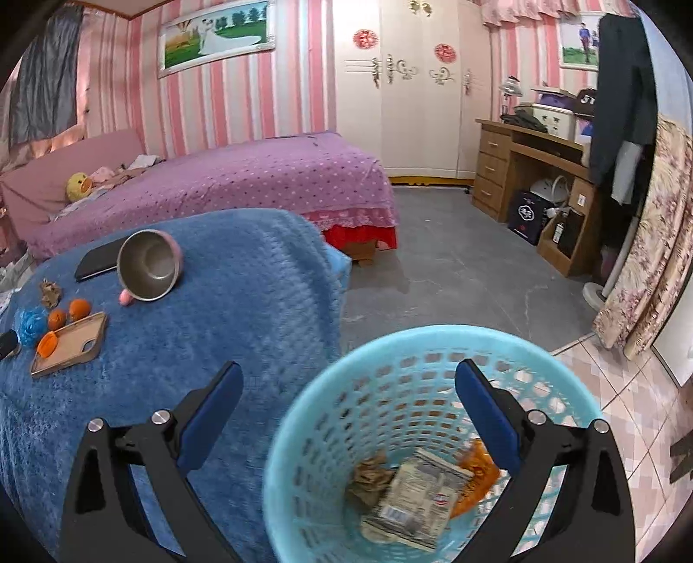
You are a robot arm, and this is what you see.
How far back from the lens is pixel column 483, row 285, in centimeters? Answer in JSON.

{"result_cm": 110.6}

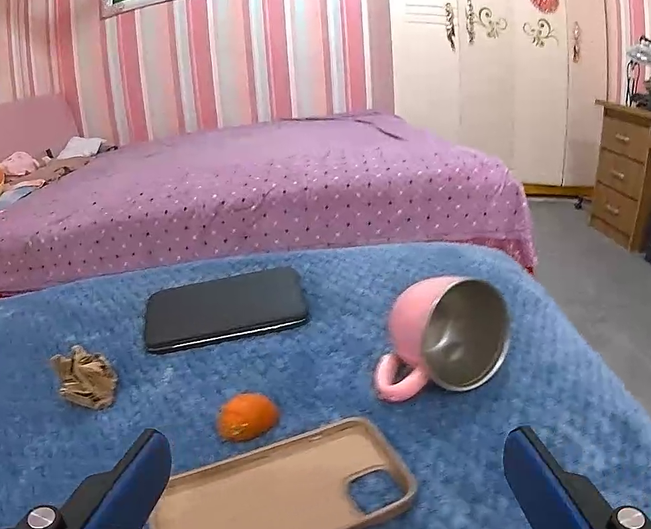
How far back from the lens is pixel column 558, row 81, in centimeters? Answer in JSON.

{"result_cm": 217.2}

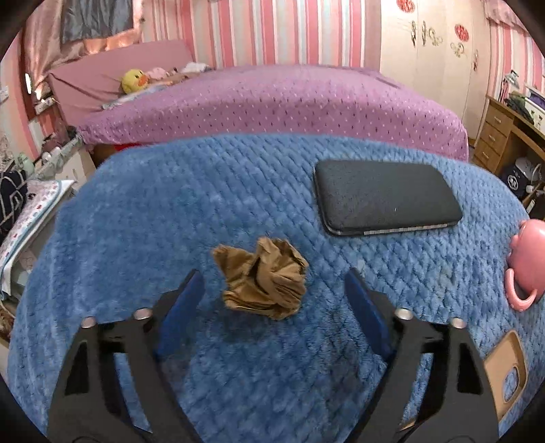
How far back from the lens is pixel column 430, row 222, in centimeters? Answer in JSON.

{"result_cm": 14.9}

